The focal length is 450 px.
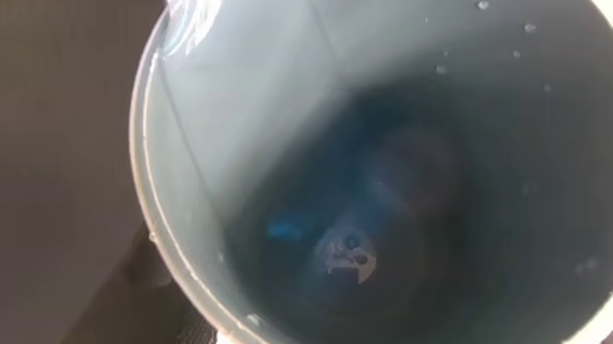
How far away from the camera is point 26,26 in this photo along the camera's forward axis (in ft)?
0.670

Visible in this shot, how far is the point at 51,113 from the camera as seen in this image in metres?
0.230

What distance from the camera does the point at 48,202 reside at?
24.4cm

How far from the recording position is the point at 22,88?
0.213 metres

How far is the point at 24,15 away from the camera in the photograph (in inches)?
7.93

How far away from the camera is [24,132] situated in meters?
0.222

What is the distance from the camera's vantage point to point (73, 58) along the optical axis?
0.745 ft
